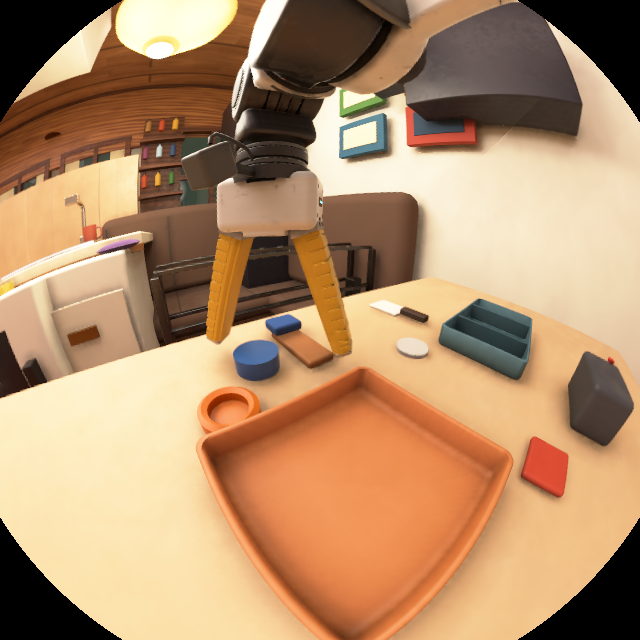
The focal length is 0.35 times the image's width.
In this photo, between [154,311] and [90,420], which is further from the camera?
[154,311]

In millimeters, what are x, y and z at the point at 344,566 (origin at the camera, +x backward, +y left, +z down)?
(-65, -12, 125)

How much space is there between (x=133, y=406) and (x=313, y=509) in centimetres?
19.0

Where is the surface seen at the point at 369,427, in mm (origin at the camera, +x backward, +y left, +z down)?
(-158, -38, 83)

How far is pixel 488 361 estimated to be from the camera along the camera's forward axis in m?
0.222

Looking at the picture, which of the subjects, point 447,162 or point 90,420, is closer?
point 90,420

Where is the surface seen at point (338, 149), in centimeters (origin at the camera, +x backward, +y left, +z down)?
(-104.2, -10.6, -97.8)

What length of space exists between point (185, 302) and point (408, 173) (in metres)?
1.329

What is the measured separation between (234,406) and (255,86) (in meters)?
0.264

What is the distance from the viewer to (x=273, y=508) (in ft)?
0.320

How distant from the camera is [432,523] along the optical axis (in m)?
0.082

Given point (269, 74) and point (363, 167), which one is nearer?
point (269, 74)

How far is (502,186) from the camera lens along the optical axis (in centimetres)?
51.1

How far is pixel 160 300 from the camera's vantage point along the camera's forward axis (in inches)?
17.87

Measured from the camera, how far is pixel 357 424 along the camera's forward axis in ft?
0.530

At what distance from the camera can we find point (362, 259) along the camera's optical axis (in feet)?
3.171

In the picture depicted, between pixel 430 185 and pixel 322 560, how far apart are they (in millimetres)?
1052

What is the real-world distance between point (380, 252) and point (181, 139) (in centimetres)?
209.5

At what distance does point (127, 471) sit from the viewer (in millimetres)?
97

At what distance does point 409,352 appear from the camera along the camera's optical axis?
255 millimetres

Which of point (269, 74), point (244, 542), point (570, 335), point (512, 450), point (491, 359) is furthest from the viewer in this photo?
point (570, 335)

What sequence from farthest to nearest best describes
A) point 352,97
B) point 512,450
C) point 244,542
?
point 352,97 → point 512,450 → point 244,542

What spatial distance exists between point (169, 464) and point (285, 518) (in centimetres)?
9.3
